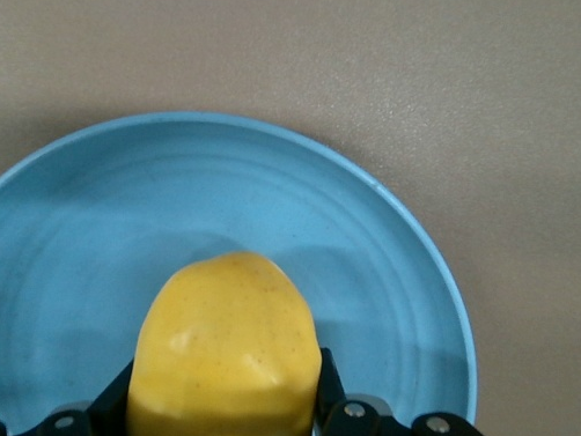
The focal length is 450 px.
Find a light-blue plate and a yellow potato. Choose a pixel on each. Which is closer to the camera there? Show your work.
Light-blue plate: at (45, 279), depth ≈ 16.6 cm
Yellow potato: at (226, 371), depth ≈ 12.6 cm
Compare the depths: 12.6 < 16.6
Closer: yellow potato
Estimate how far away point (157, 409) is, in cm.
12.5
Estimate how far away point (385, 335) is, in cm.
16.1
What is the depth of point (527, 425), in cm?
17.4
